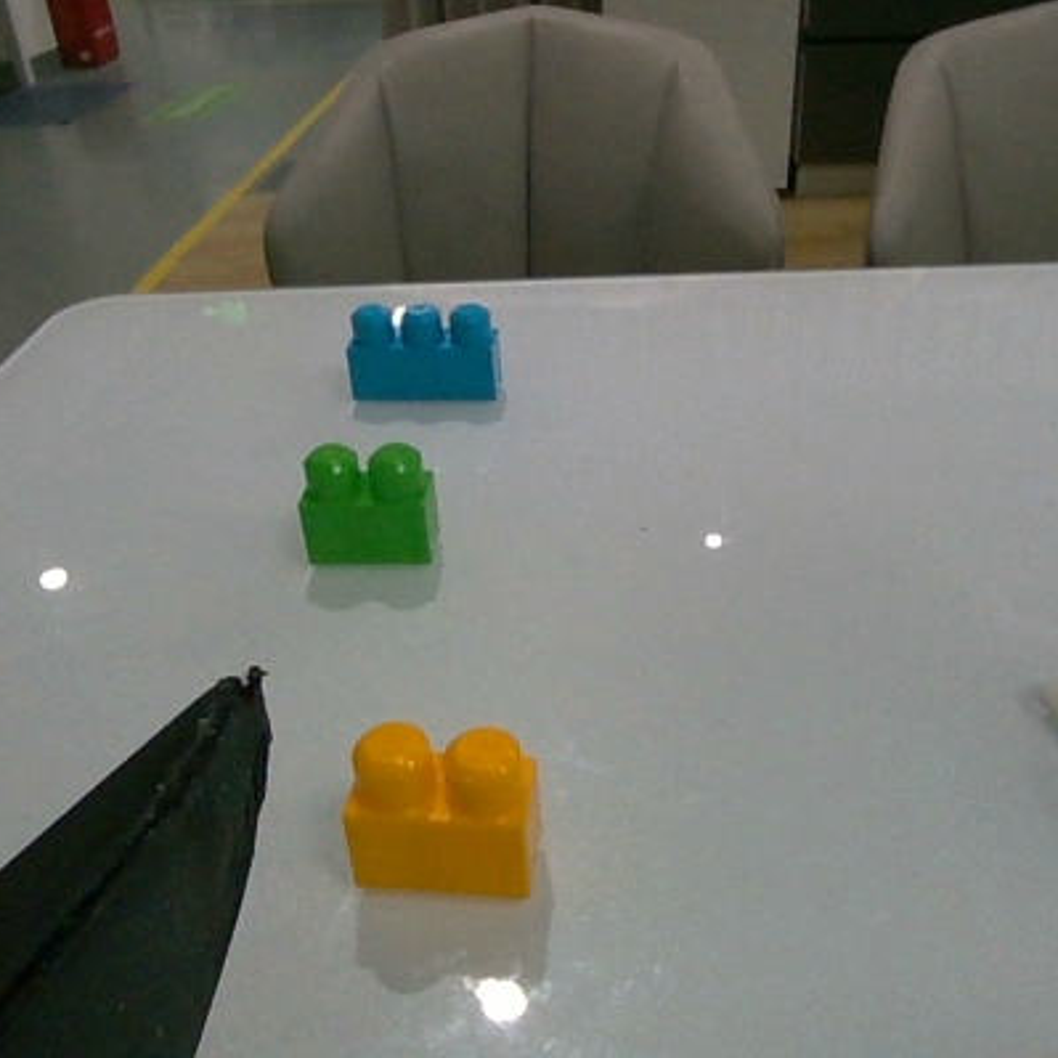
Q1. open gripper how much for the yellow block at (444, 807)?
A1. From the image, the width of the yellow block at (444, 807) is estimated at 0.065 m.

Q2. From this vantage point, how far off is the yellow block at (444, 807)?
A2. The picture puts the yellow block at (444, 807) at a depth of 0.357 m.

